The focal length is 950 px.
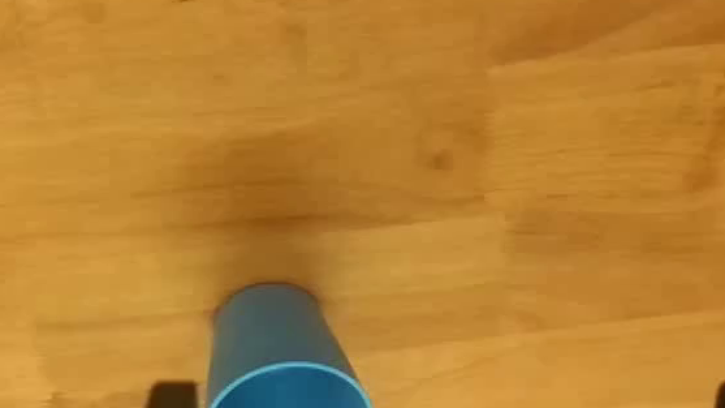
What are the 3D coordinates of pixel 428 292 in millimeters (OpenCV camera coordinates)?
(34, 47, 502)

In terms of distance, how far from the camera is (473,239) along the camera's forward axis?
49.2 centimetres

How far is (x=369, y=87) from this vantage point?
0.442 metres

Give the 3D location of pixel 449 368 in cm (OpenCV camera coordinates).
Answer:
(4.8, 9.1, 52.9)

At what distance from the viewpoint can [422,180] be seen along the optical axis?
0.470 metres

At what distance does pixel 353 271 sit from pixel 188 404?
0.348m

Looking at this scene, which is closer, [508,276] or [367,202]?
[367,202]

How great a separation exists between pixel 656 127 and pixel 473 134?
0.092 m

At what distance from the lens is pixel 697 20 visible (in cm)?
46.0

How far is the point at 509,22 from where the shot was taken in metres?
0.442

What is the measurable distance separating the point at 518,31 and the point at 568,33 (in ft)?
0.076

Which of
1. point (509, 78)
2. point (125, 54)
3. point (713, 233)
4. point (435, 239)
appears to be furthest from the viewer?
point (713, 233)

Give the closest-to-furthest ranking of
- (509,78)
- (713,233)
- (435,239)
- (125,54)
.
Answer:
(125,54), (509,78), (435,239), (713,233)

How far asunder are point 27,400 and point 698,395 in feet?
1.268

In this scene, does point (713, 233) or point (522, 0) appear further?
point (713, 233)

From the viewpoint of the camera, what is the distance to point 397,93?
446 mm

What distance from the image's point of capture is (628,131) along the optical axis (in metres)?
0.480

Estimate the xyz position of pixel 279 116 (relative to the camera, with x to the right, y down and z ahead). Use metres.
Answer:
(-0.038, -0.039, 0.440)

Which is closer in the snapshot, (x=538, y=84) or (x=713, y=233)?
(x=538, y=84)

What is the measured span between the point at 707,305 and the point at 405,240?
0.603ft

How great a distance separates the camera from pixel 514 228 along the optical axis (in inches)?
19.42

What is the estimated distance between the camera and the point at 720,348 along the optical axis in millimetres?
562

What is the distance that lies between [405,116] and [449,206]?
0.055 m
